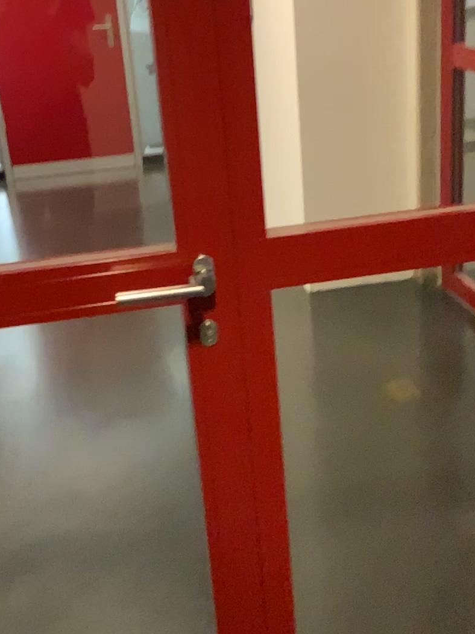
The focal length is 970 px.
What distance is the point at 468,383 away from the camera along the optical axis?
352 cm

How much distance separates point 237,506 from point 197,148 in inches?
25.9

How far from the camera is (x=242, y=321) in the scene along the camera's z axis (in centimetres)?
162

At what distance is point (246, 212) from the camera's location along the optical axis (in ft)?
5.16

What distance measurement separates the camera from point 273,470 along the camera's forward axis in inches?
69.6

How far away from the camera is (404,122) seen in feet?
14.1

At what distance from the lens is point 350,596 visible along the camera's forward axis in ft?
7.91

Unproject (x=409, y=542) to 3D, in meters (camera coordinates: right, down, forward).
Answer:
(0.47, 0.61, 2.63)

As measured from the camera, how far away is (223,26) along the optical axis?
1.43 meters

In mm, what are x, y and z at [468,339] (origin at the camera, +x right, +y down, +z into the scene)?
(930, 89, 3890)

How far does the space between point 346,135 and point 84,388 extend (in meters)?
1.61

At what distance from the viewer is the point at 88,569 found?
2.64 m

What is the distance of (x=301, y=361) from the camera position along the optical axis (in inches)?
149

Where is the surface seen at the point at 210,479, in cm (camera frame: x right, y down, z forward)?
(-5, 29, 173)
